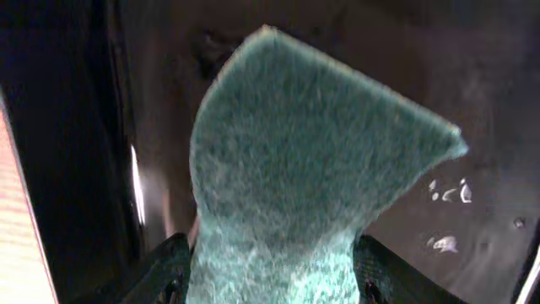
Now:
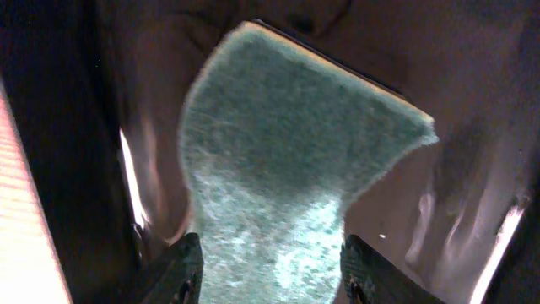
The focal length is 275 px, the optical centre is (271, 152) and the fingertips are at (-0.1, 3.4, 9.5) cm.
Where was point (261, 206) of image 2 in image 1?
[275, 222]
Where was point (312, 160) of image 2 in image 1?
[332, 172]
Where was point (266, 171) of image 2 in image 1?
[281, 183]
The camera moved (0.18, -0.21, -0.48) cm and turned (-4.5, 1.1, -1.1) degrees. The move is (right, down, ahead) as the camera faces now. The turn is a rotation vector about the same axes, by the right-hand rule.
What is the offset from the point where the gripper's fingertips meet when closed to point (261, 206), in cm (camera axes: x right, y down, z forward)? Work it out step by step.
Match in image 1: (275, 222)
Lens distortion: small
Corrected for the turn = (275, 222) rotated by (4.5, -1.1, 1.1) degrees = (269, 199)
Parallax in x = 269 - 261 = 8 px, too small to triangulate
Depth ≈ 12.5 cm
Right of the camera = (x - centre x) · depth / focal length = (261 - 271) · 12.5 / 275 = -0.5 cm
Down from the camera = (y - centre y) · depth / focal length = (206 - 152) · 12.5 / 275 = 2.5 cm
Offset = (right, down, depth) - fingertips = (-0.5, 2.5, 12.5) - (-0.1, 3.4, 9.5) = (-0.4, -0.9, 3.0) cm
Between the fingers? no
